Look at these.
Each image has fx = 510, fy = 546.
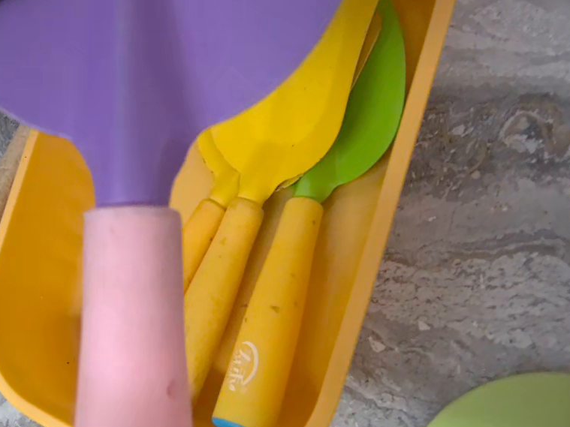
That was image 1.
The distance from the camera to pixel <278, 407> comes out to 203 mm.
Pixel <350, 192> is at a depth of 254 mm.
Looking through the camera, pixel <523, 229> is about 244 mm away.
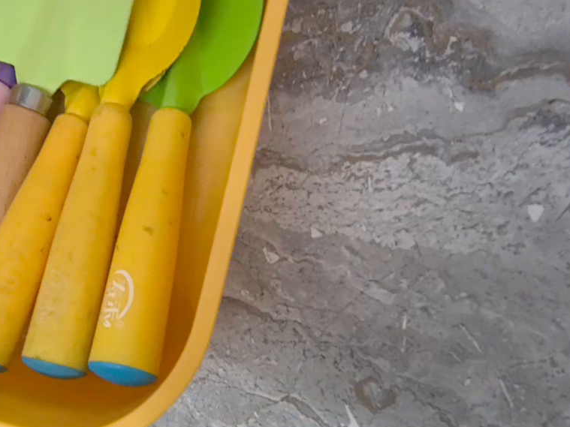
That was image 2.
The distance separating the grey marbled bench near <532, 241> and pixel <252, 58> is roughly 125 mm.
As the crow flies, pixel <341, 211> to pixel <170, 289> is 79 mm.
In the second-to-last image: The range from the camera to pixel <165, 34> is 89 mm.
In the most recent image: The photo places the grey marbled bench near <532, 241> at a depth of 225 mm.
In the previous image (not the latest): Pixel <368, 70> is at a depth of 253 mm.
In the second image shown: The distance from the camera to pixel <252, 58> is 225 mm.
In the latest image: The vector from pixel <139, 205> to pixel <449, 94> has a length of 131 mm.
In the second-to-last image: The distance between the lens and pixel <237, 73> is 94 mm.
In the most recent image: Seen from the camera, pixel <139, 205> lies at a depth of 185 mm.
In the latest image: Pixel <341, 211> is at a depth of 223 mm.
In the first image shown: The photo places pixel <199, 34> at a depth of 91 mm.
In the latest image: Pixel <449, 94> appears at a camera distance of 237 mm.
